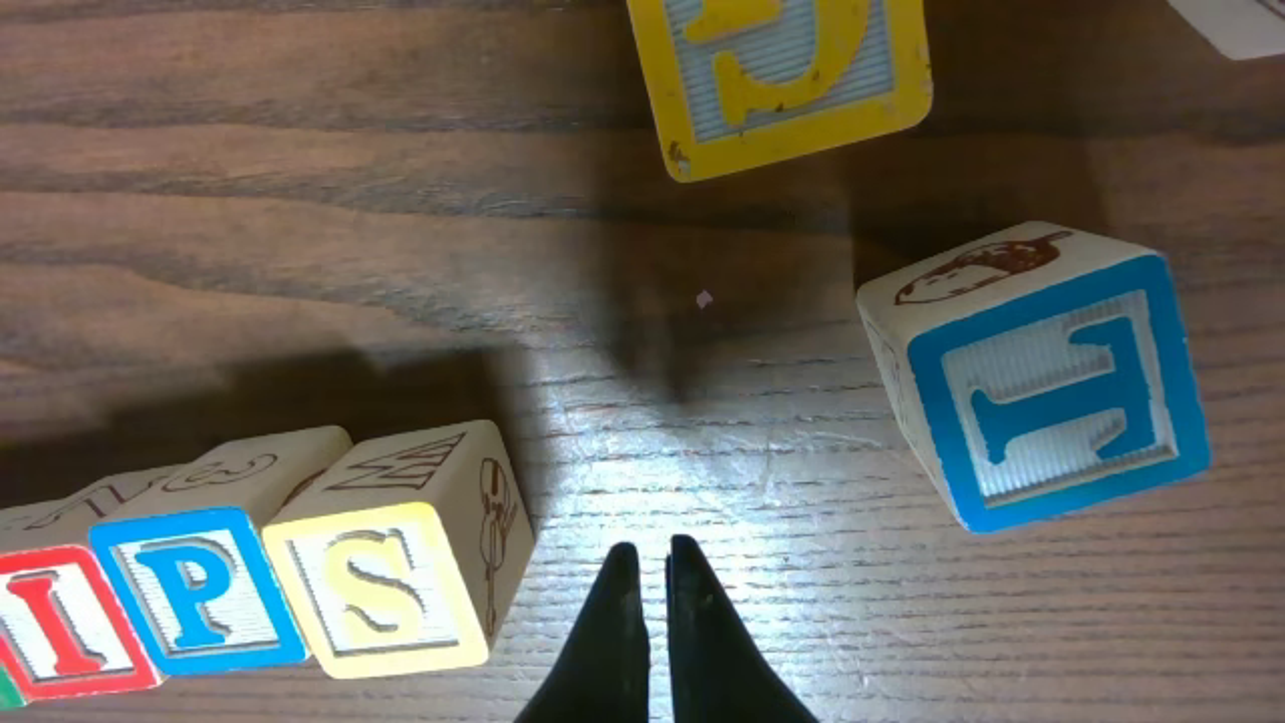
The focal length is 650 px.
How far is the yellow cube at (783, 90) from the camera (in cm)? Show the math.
True size ≈ 3.0 cm
Edges: (649, 90), (930, 90)
Size in pixels = 930 − 649 = 281 px
Distance from the camera = focal length × true size ÷ size in pixels = 650 × 3.0 ÷ 281 = 6.9 cm
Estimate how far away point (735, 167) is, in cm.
7.5
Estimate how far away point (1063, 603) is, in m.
0.12
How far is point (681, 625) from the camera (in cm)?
6.9
